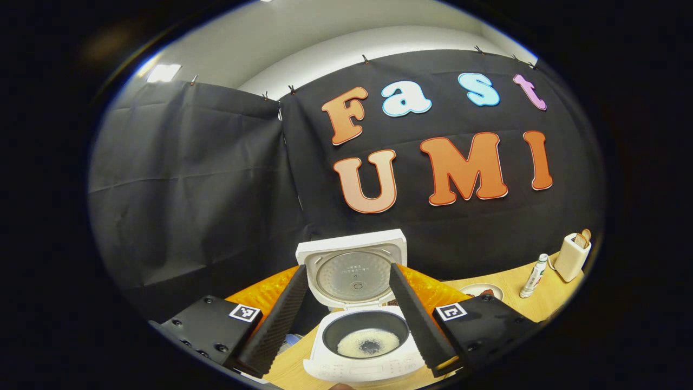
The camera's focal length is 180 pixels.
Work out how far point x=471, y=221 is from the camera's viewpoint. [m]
0.579 metres

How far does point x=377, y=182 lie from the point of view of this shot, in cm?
78.7 centimetres

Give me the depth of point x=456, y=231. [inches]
24.5 inches

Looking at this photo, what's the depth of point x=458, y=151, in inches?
22.5 inches

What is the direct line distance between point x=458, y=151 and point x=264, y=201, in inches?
36.4 inches

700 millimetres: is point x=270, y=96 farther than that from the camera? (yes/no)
yes

